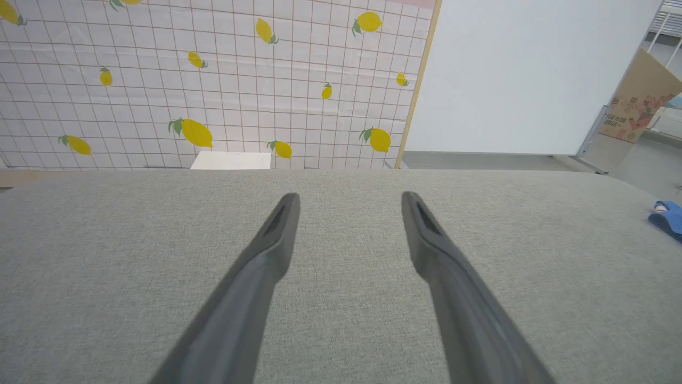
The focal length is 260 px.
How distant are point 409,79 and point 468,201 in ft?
1.728

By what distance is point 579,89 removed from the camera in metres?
1.089

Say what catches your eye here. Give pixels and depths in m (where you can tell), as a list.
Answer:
- lemon-patterned tiled screen [212,80]: 0.670 m
- garment [668,218]

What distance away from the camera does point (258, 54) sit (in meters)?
0.658

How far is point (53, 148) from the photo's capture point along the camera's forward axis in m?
0.680

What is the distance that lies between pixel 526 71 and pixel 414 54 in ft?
1.939

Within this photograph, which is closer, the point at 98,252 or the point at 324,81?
the point at 98,252

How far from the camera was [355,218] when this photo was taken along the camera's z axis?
0.938 ft

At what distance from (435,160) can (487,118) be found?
0.273m

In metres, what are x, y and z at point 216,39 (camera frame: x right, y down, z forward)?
(-0.294, -0.345, 0.623)

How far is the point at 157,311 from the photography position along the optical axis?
0.576 ft

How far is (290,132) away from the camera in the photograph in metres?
0.786

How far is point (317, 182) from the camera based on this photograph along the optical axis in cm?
34.2

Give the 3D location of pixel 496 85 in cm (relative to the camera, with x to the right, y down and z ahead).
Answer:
(61.5, -37.9, 101.1)

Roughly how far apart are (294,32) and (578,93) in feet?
4.044

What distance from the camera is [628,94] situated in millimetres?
1689

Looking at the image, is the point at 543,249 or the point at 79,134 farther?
the point at 79,134

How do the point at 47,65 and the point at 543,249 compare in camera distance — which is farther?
the point at 47,65
